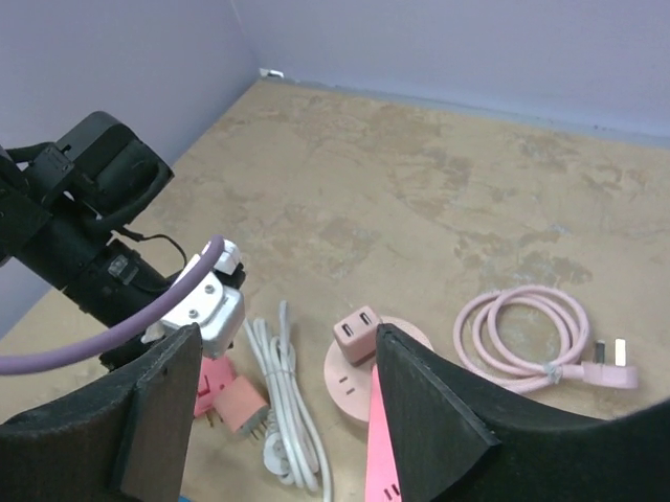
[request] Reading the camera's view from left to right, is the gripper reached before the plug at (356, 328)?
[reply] yes
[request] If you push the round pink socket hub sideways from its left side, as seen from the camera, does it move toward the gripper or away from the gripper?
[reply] away from the gripper
